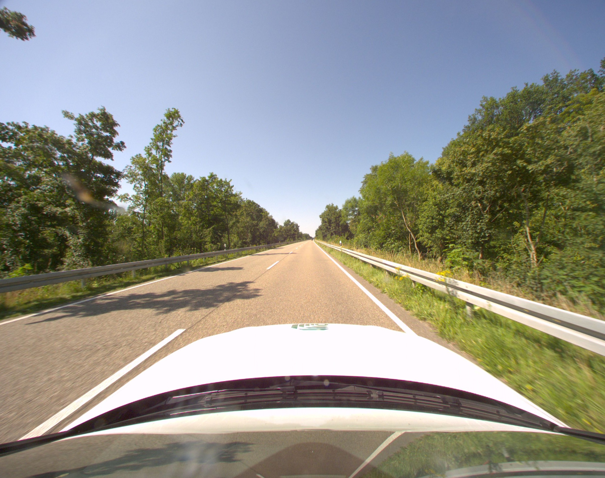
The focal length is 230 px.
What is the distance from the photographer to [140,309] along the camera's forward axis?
518 centimetres

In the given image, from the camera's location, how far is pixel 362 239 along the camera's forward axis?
75.8 feet

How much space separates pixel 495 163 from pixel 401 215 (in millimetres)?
8412

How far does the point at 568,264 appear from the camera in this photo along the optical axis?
603cm

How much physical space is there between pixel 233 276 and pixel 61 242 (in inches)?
530

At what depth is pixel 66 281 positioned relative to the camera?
6.48 m

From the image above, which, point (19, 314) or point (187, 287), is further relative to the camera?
point (187, 287)

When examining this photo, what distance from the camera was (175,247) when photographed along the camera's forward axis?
24624 millimetres

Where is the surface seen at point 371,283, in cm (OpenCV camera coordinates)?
(214, 151, 747)

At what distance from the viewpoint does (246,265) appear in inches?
551

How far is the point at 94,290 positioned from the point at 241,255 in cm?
1465

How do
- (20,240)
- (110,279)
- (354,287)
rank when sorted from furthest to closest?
(20,240) > (110,279) > (354,287)

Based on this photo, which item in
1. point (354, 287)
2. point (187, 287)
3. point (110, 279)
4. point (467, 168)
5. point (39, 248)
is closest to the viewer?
point (354, 287)

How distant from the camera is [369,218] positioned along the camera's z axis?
20.4m

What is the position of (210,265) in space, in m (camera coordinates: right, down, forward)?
(-5.98, 1.74, 14.13)

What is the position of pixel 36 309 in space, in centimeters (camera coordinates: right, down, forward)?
(-631, 166, 528)

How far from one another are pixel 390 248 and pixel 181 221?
22.8 m

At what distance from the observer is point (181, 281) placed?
28.3ft

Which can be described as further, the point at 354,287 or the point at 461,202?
the point at 461,202

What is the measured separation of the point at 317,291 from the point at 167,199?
68.4ft

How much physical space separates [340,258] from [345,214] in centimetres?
2023

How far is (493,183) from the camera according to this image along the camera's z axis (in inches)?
352

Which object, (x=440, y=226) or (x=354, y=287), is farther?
(x=440, y=226)
